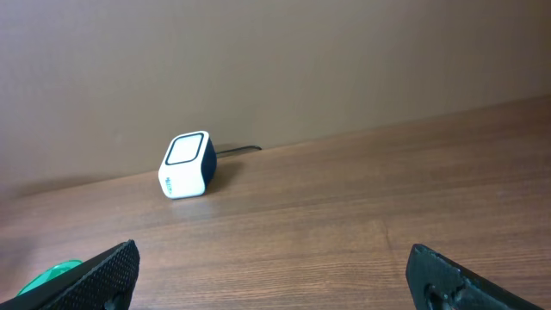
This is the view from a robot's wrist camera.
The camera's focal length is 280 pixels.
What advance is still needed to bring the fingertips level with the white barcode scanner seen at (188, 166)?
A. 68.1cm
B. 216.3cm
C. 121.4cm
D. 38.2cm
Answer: D
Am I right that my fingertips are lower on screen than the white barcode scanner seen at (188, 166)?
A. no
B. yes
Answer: B
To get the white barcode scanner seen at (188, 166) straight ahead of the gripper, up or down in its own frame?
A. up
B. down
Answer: B
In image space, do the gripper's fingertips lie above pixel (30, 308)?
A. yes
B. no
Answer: A
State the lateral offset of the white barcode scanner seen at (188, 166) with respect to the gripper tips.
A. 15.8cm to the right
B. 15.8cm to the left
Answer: B
